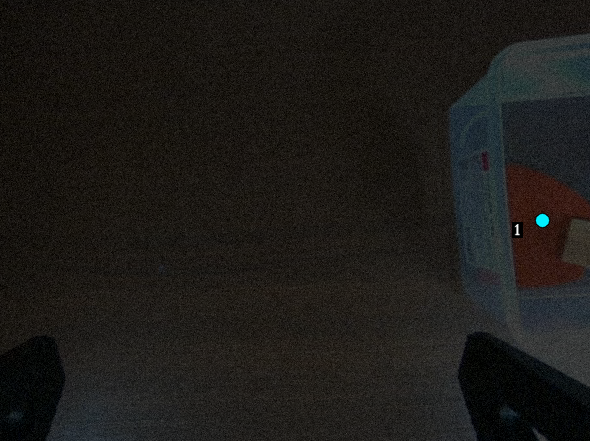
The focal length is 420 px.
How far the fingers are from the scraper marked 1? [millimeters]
The gap from the gripper tips to the scraper marked 1 is around 317 mm.
